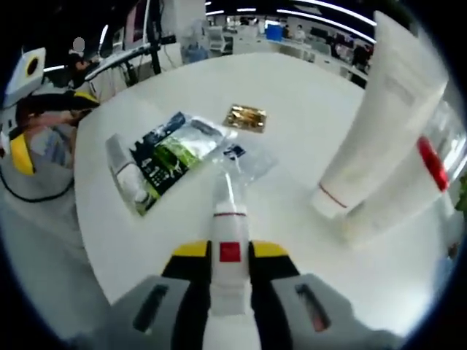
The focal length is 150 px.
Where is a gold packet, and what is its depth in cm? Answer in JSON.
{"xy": [244, 117], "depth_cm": 24.0}
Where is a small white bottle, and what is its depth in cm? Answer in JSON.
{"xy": [228, 248], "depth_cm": 10.0}
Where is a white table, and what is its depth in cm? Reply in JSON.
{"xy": [306, 110], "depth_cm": 26.9}
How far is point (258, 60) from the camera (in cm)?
53.6
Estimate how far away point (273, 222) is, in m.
0.139
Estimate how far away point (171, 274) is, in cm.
6.1
